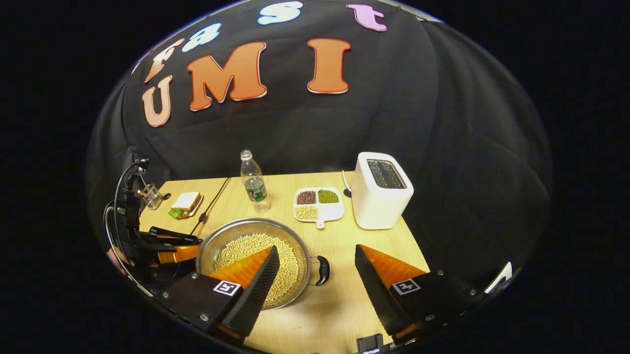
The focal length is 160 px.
- Can you tell me which is farther away, point <275, 241> or point <393, 100>?
1: point <275, 241>
2: point <393, 100>
- 2
- distance from camera to point <337, 141>?
1: 0.328 metres
2: 0.708 metres
- 2
- what is distance of point <361, 120> to the camera
1: 0.630 metres
2: 1.966 metres
3: 1.113 metres
- 1
- Any idea how far point <307, 90> is from the pot seen at <231, 235>?
1: 2.918 metres
2: 6.207 metres
3: 0.645 metres
4: 1.372 metres
- 3
- Let me know the depth of point <307, 90>.
1: 0.250 metres
2: 0.527 metres
- 2
